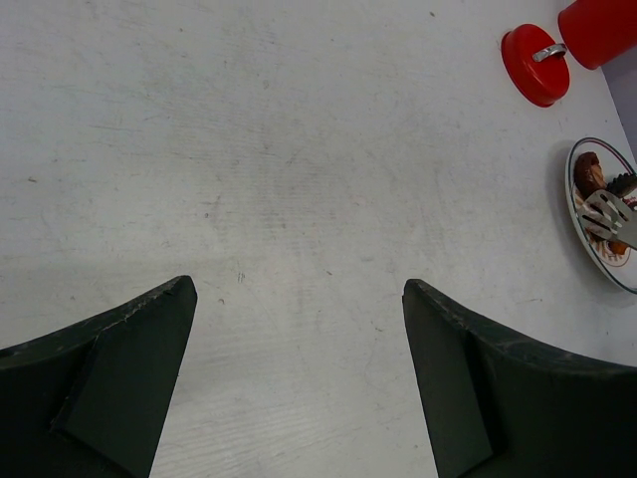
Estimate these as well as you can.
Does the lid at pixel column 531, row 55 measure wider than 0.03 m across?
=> yes
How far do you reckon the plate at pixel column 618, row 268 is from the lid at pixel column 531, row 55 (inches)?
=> 11.0
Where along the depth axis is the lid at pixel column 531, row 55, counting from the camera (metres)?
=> 0.472
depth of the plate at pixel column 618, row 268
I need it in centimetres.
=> 46.7
